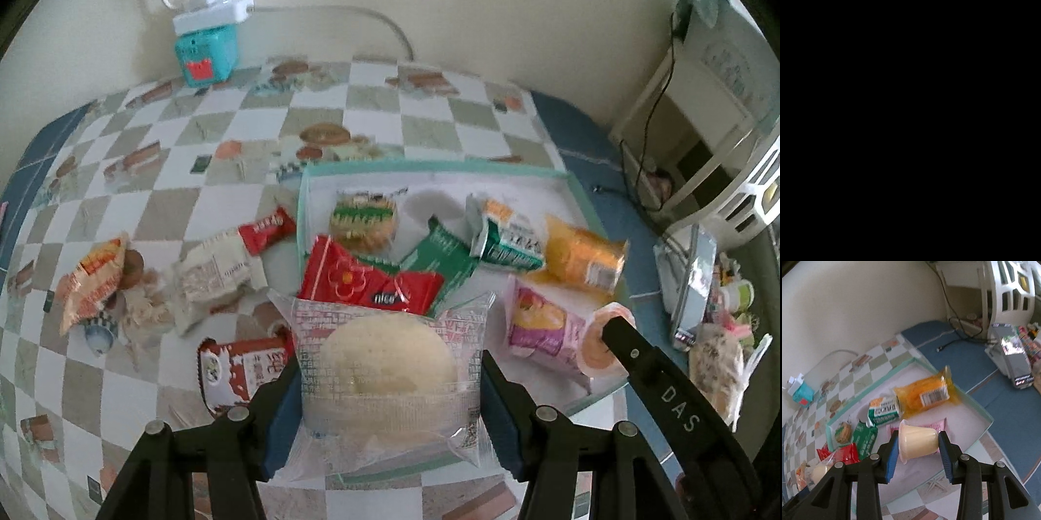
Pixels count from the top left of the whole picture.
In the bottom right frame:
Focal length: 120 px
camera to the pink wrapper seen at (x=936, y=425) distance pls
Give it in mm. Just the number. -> 185
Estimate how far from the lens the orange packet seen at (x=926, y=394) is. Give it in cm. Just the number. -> 20.6
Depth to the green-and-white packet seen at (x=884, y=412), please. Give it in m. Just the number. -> 0.219
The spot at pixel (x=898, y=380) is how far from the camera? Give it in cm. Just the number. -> 30.4
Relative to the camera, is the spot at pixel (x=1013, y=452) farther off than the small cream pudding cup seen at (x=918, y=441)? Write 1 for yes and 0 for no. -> 1
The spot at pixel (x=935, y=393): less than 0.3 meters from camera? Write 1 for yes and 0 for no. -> 1
